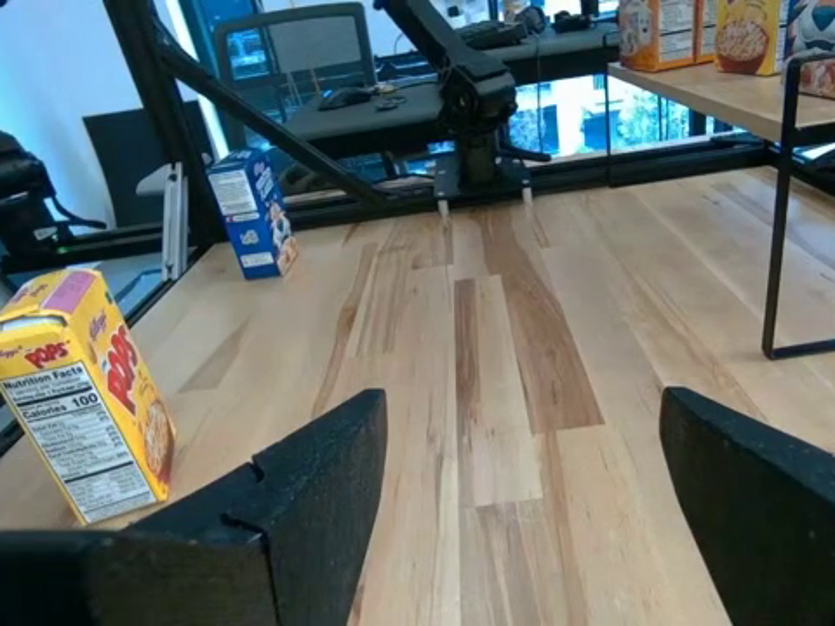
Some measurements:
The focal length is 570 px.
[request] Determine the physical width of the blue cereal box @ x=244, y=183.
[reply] Something like 2.5 inches.
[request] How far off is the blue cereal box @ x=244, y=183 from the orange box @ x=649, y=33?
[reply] Approximately 16.3 inches.
